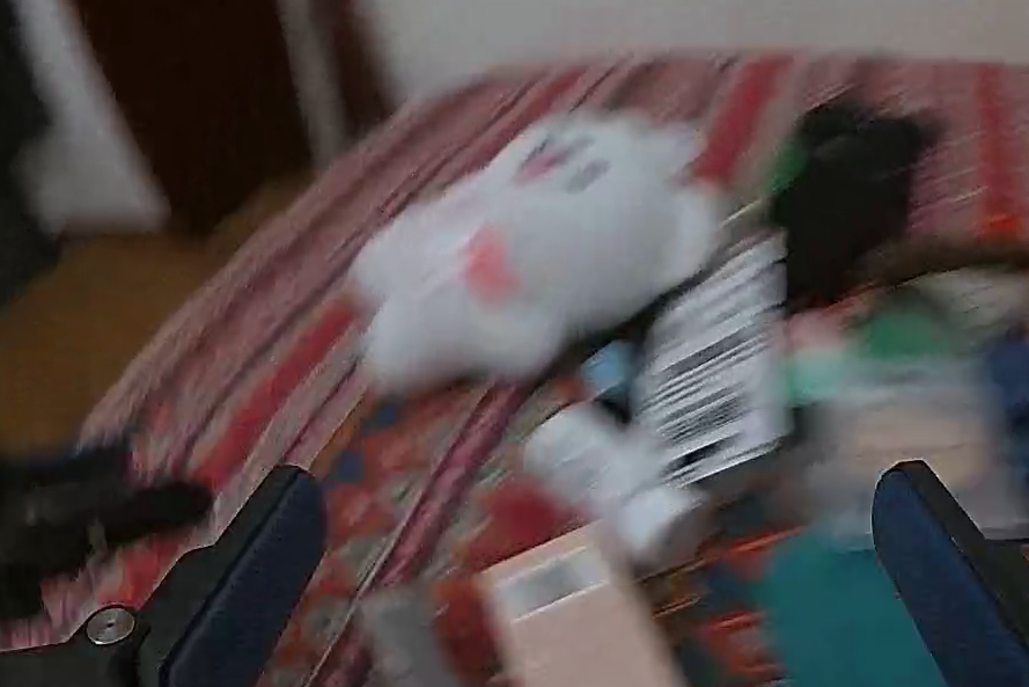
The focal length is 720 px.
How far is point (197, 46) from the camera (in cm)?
155.2
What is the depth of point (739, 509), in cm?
32.9
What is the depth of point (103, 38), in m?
1.401
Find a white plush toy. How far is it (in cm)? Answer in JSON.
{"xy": [587, 217], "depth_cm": 38.8}
